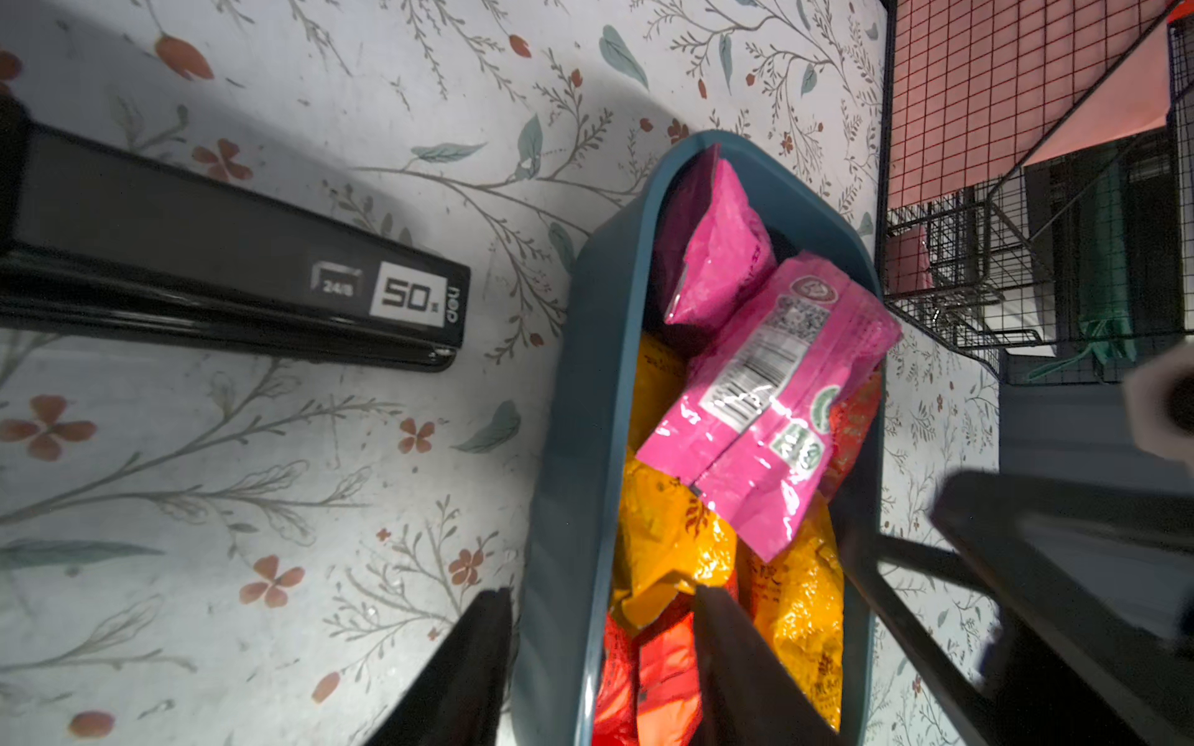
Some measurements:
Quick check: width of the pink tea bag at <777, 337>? Edge to edge, the pink tea bag at <777, 337> spans 2.6 centimeters.
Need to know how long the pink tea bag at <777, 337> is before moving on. The physical length of the pink tea bag at <777, 337> comes to roughly 9.3 centimeters.
